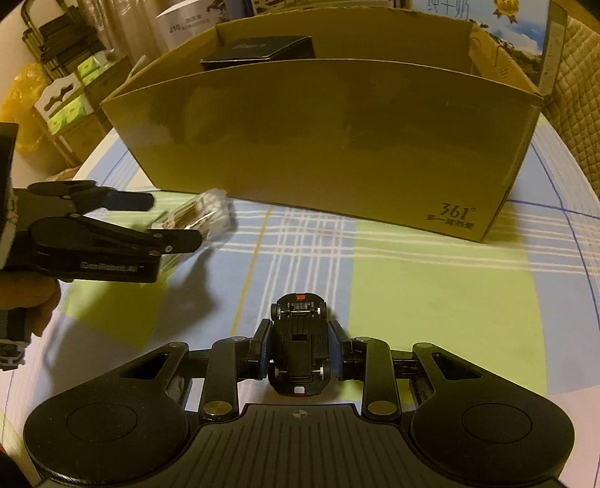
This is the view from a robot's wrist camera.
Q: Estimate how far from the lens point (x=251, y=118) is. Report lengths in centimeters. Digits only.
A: 16.2
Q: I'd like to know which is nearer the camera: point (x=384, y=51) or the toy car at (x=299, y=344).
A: toy car at (x=299, y=344)
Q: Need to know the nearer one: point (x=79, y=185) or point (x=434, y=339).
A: point (x=434, y=339)
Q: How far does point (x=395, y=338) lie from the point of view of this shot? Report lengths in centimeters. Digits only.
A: 16.4
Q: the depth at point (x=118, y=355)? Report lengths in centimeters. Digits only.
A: 18.6
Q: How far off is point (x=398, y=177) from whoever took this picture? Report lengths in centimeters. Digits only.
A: 16.6
